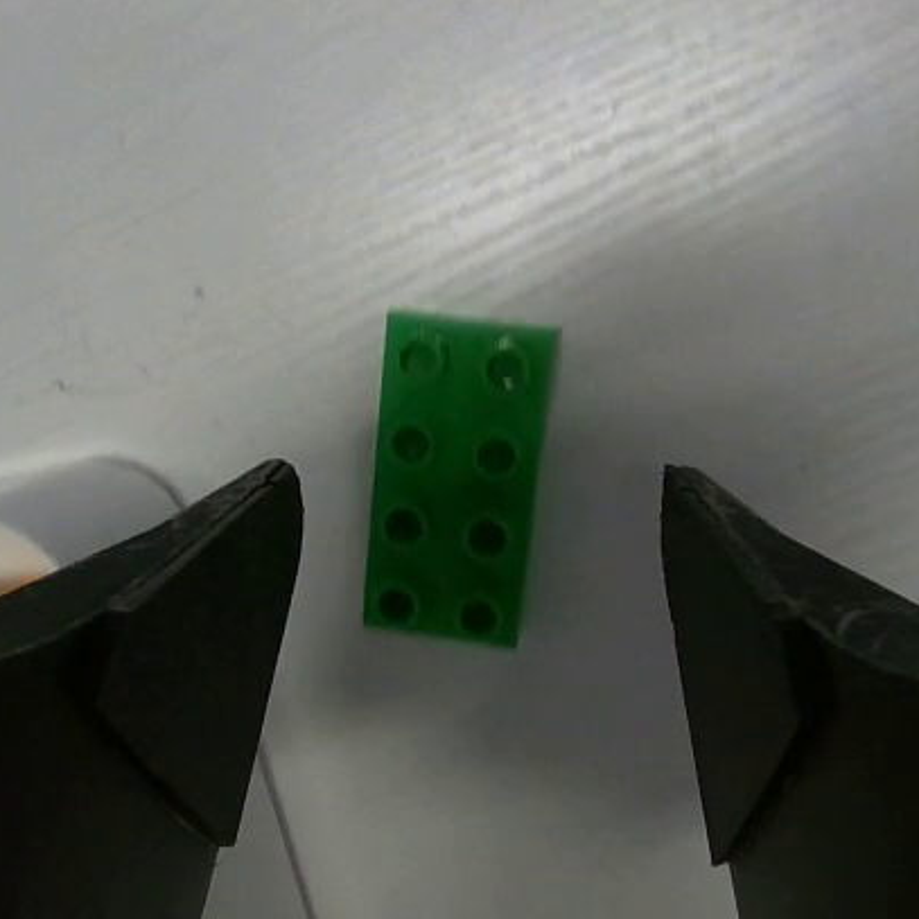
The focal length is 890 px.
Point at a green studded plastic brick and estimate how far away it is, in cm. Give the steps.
Pixel: (464, 382)
Edge pixels: (432, 633), (474, 322)
Size in pixels = sqrt((474 - 432)^2 + (633 - 322)^2) = 314 px
True size ≈ 6.1 cm
Depth = focal length * true size / size in pixels = 890 * 6.1 / 314 = 17.3 cm
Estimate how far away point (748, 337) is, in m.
0.168
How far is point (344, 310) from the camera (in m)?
0.175
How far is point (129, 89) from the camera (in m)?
0.173
